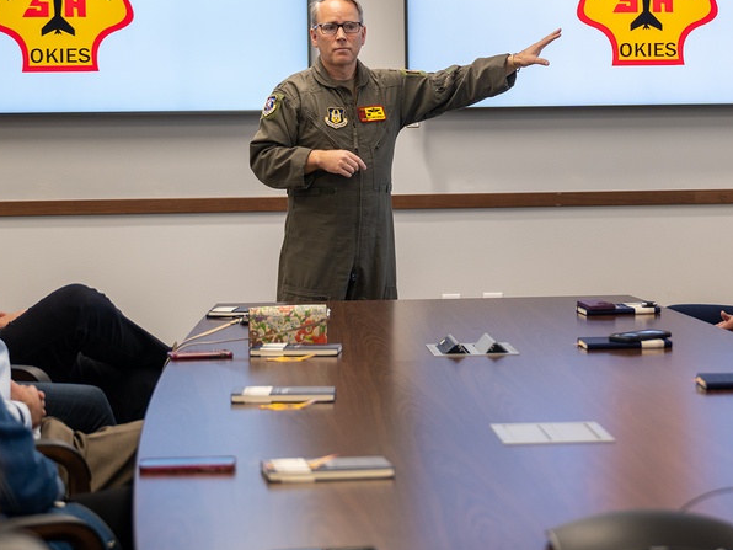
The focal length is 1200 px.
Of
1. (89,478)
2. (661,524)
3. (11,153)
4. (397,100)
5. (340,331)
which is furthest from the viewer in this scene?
(11,153)

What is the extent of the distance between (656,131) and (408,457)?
410 centimetres

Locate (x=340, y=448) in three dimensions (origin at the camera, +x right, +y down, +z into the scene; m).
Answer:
(-0.05, 0.31, 2.13)

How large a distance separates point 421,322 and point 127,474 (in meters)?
1.15

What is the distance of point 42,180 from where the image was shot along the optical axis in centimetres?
563

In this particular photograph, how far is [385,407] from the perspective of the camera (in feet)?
8.03

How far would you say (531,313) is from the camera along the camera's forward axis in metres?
3.84

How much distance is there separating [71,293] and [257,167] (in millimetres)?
961

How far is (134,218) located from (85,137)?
45 cm

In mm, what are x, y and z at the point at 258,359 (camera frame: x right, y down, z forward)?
(-275, 216, 3065)

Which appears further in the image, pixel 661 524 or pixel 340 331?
pixel 340 331

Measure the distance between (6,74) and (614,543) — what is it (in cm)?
464

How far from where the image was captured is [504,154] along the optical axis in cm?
576

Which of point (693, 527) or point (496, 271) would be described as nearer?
point (693, 527)

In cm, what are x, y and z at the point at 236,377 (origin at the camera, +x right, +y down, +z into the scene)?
(-31, 24, 283)

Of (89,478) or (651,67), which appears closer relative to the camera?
(89,478)

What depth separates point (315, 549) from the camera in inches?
62.6

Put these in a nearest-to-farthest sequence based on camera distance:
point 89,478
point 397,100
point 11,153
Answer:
point 89,478 < point 397,100 < point 11,153

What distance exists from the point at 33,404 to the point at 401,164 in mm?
3090

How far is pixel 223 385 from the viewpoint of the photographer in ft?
8.94

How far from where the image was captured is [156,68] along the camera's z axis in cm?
556

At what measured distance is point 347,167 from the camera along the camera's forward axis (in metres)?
4.19

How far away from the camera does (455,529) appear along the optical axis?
5.46 feet
